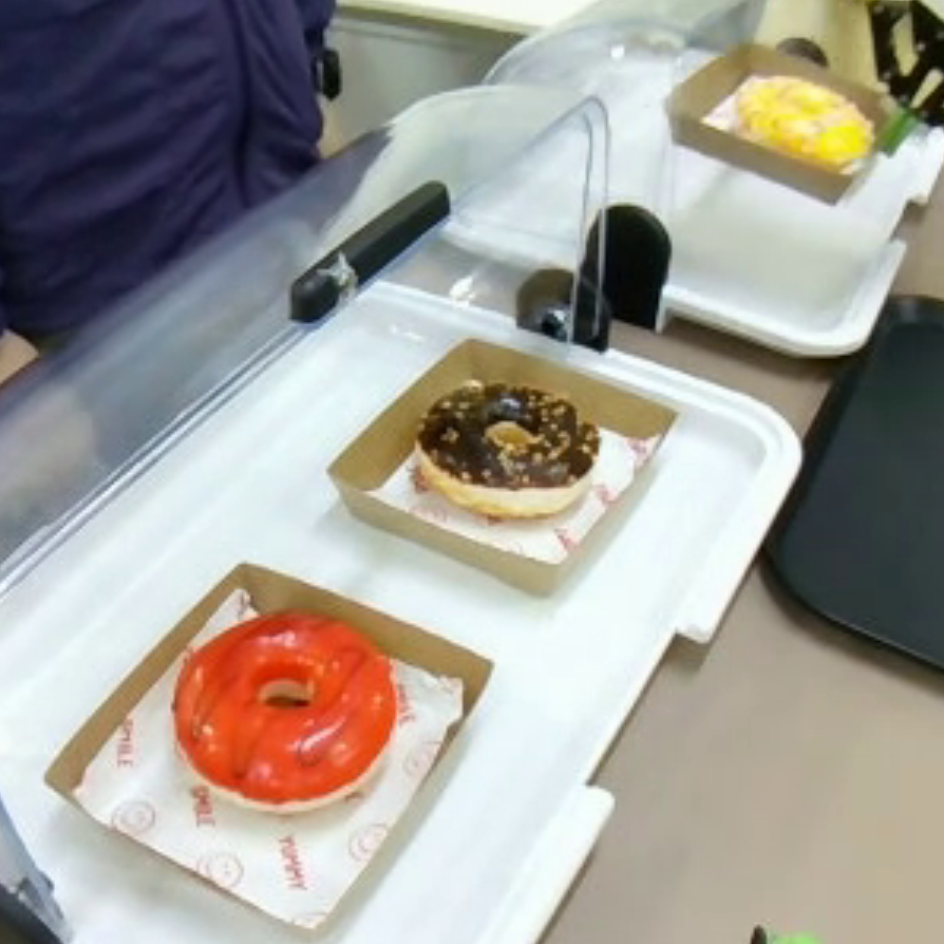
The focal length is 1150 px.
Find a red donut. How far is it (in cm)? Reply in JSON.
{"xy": [286, 701], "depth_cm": 46.7}
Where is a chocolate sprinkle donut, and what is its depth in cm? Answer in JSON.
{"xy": [489, 432], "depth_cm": 57.8}
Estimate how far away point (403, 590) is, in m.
0.545
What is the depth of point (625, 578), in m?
0.546
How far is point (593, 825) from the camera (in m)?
0.428
